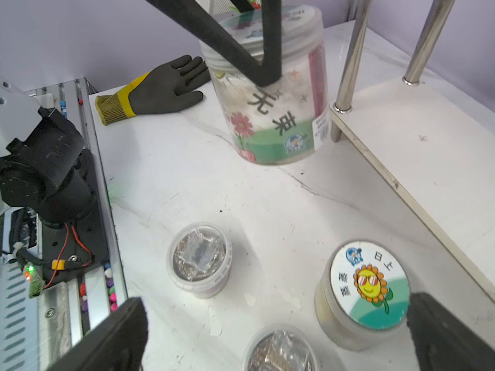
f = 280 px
Prompt: How should I move, left or right, to get my gripper in line with the sunflower-label lid?
Response: Right

Prompt: Estimate how much forward motion is left before the fingertips draw level with the sunflower-label lid. Use centimeters.
Response: 12.4 cm

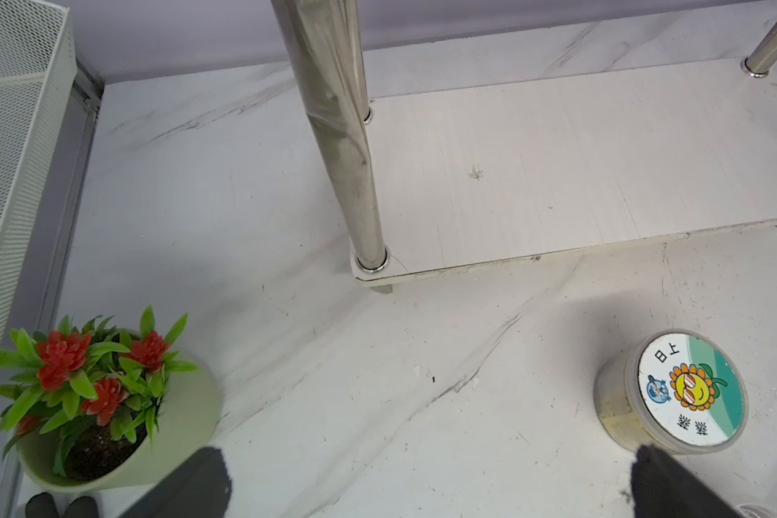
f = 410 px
Prompt: How should I move, left or right, to get my gripper in line with the sunflower-lidded jar?
Response: Right

Prompt: Estimate how much forward motion is left before the fingertips draw level with the potted plant. Use centimeters.
Response: 13.0 cm

